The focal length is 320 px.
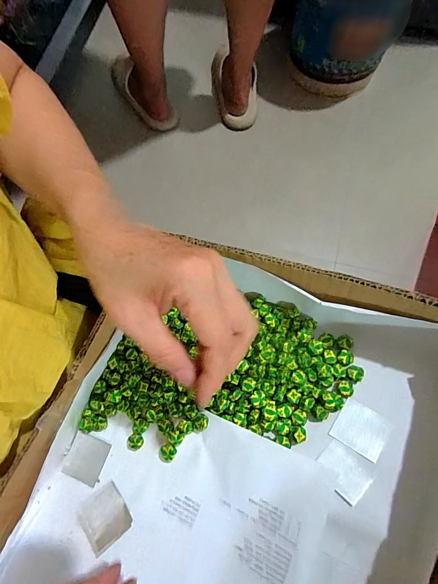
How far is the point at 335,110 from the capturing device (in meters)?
0.901

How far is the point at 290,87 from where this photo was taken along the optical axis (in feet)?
3.044

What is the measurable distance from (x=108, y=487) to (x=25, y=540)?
7.5cm

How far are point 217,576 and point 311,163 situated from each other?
0.955 meters

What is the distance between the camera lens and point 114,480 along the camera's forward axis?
0.262 m

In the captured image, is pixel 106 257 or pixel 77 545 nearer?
pixel 106 257

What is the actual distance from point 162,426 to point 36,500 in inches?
5.01

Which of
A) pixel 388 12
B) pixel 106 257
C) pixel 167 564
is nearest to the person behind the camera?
pixel 106 257

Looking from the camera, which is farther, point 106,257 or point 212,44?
point 212,44

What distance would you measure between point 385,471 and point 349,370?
7.4 centimetres

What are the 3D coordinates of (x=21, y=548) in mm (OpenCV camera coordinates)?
(-159, 207, 242)

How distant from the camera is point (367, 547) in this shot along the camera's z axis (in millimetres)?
217

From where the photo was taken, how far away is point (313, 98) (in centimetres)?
92.1

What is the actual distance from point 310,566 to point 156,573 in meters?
0.113

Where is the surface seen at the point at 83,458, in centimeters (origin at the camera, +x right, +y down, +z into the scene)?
(-12.0, 14.8, 27.1)

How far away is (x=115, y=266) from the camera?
175 millimetres

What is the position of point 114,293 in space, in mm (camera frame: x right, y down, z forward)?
(-59, 2, 177)

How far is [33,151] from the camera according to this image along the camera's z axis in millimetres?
235

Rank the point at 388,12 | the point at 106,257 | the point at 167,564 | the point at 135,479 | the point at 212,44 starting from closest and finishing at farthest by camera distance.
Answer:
the point at 106,257 < the point at 167,564 < the point at 135,479 < the point at 388,12 < the point at 212,44

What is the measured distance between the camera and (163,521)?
0.242 meters

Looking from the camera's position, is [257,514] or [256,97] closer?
[257,514]

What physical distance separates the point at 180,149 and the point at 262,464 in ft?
2.974

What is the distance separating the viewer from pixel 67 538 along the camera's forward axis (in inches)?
9.68
